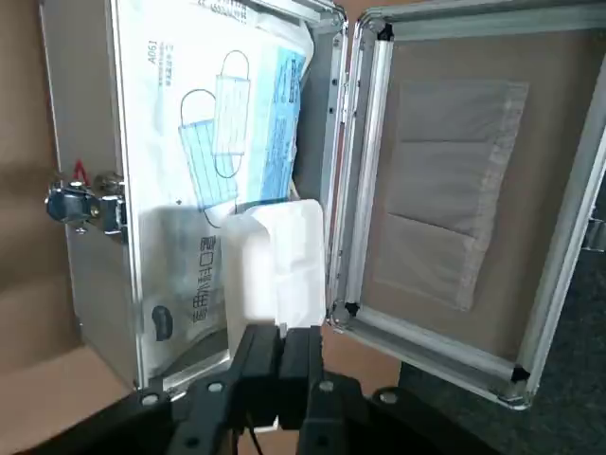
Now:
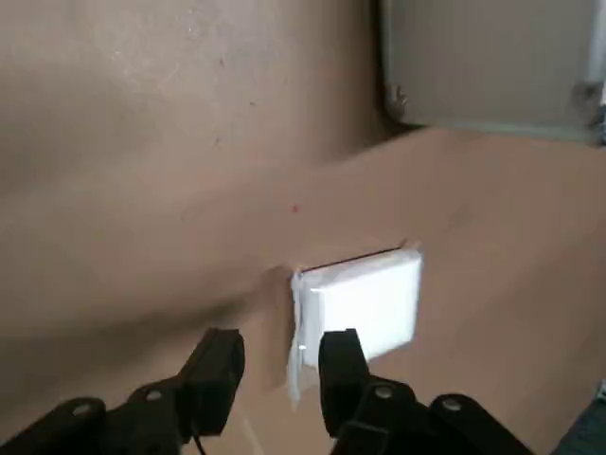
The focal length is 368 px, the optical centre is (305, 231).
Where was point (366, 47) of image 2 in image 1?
[58, 285]
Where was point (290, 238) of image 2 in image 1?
out of view
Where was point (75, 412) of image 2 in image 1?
on the gripper
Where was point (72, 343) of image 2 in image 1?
out of view
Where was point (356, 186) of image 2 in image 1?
[44, 386]
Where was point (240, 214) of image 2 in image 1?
out of view
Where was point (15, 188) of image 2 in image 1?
out of view
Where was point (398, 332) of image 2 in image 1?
out of view
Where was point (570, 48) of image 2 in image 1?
[130, 355]
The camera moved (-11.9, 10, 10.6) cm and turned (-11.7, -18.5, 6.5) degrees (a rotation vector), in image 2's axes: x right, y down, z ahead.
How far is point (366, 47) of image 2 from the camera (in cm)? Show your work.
In image 1: (58, 285)
Lens distortion: small
Without the rotation = (58, 285) rotated by (11.7, 18.5, -6.5) degrees = (208, 224)
Shift in y = 224 - 47 = 177 px
Pixels from centre = 224 - 231 = -7 px
Depth = (focal length · move down - pixels from centre · move ahead) / shift = (368 · 10 - (-7) · 10.6) / 177 = (3680 - (-74.2)) / 177 = 3754.2 / 177 = 21.2 cm
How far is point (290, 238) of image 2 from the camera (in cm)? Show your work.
In image 1: out of view, so can't triangulate
Depth by eye ≈ 22.0 cm
